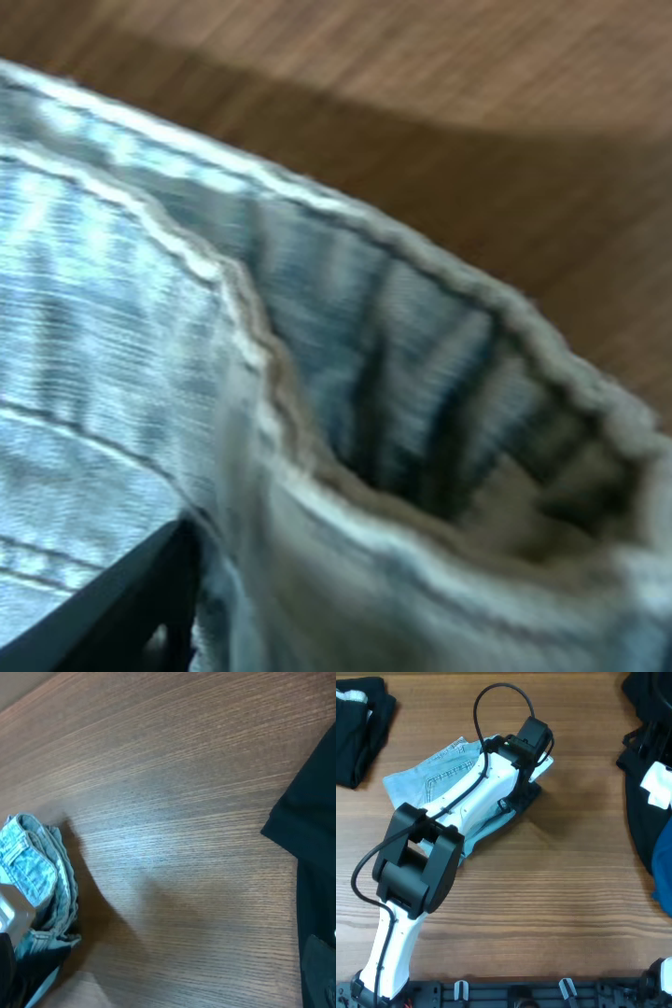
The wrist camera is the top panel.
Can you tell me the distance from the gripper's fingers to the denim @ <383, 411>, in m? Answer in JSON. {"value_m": 0.022}
